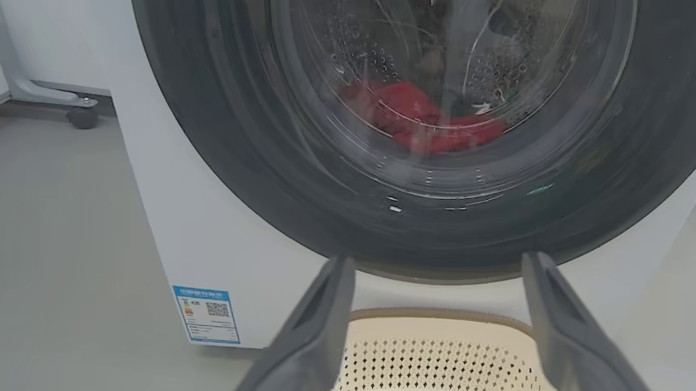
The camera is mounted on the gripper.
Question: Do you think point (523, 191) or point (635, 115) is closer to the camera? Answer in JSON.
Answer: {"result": "point (635, 115)"}

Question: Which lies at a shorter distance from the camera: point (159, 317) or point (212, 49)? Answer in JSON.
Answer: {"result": "point (212, 49)"}

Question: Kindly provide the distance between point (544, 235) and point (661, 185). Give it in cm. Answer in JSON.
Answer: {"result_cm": 11.5}

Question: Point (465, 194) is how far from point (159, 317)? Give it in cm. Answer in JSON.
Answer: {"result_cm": 41.5}

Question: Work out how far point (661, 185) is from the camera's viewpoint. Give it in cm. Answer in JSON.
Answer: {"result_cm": 34.2}

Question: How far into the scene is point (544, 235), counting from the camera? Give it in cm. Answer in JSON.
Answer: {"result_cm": 39.6}

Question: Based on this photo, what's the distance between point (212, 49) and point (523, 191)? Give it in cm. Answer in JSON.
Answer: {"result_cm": 30.1}

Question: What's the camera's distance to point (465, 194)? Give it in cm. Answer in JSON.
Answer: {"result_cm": 42.4}

